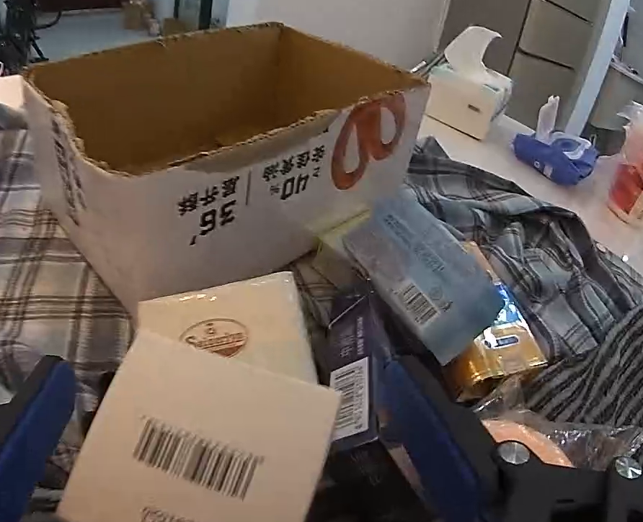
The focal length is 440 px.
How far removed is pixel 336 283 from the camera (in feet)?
0.83

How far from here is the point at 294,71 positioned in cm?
32.4

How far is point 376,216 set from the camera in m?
0.22

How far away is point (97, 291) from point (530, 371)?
0.22 meters

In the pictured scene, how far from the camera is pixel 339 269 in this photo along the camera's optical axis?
0.25m

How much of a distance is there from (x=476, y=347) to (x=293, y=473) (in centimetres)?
13.2

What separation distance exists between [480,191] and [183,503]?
14.09 inches

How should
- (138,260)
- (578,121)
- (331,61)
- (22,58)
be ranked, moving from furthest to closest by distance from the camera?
(578,121), (22,58), (331,61), (138,260)

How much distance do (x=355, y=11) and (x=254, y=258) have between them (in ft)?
5.65

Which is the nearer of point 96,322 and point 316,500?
point 316,500

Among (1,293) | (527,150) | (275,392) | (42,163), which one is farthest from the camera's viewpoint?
(527,150)

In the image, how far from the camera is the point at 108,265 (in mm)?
190

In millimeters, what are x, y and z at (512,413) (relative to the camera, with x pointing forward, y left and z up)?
(155, -77, -59)

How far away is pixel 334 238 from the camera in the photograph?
0.26 m

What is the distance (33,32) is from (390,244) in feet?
7.94

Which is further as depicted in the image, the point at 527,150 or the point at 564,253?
the point at 527,150

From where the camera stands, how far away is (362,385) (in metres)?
0.14

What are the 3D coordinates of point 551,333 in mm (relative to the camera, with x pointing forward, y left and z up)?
(233, -137, -42)

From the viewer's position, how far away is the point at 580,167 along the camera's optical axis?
0.47 m

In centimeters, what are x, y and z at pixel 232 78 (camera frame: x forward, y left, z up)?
(30.0, 6.1, 13.4)

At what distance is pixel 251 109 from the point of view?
0.33 metres

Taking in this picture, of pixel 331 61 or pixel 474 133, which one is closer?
pixel 331 61

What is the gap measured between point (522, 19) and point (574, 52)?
1.354 feet
